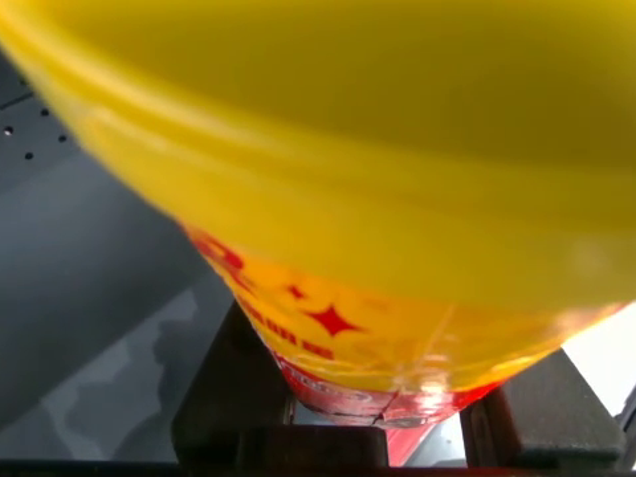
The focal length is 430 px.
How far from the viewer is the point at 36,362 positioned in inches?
9.54

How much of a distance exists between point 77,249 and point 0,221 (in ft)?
0.18

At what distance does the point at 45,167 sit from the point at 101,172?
0.118 feet

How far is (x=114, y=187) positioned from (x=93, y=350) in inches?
4.69

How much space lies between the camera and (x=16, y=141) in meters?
0.30

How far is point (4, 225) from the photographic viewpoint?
285 millimetres

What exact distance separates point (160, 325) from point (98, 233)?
0.262ft

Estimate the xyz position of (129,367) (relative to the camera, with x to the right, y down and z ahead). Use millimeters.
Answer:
(-105, 72, 244)

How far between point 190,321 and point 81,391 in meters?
0.07

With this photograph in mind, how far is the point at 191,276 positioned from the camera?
278 mm

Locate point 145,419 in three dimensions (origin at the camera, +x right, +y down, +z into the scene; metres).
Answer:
(-0.091, 0.095, 0.229)

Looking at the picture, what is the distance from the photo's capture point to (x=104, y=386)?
0.24 meters

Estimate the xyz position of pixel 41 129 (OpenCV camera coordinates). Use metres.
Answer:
(-0.193, -0.076, 0.309)

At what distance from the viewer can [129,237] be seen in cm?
28.8

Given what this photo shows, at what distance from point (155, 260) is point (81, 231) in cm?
5.5

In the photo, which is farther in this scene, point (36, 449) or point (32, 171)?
point (32, 171)

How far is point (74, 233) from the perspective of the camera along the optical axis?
287 mm

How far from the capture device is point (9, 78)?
29.0cm

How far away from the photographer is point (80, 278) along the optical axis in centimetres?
27.0
